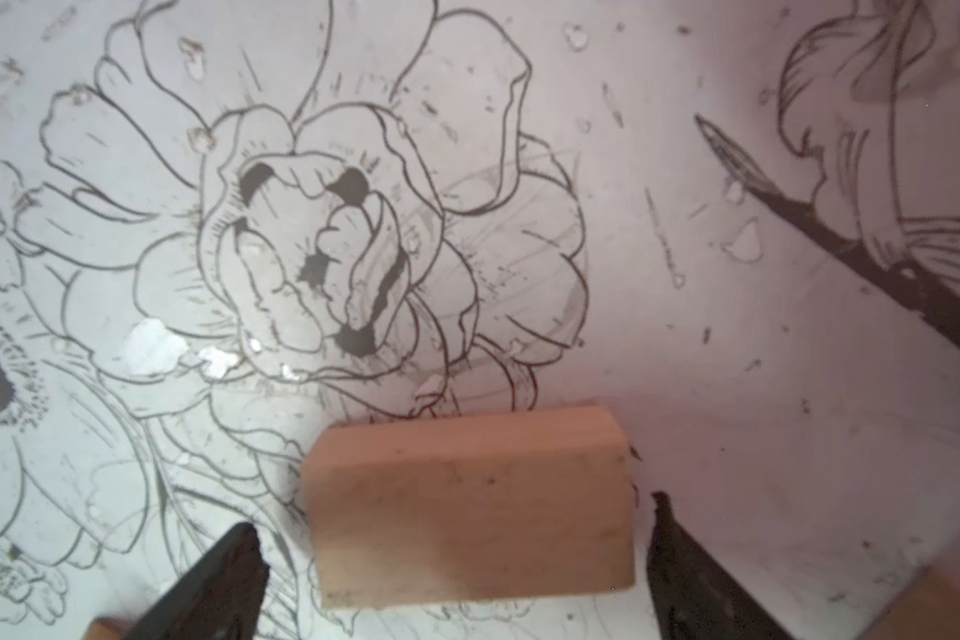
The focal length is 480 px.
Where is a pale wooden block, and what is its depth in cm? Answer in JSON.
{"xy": [465, 507], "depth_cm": 8.8}
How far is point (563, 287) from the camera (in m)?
0.094
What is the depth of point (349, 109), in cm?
9.0
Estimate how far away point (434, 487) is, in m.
0.087
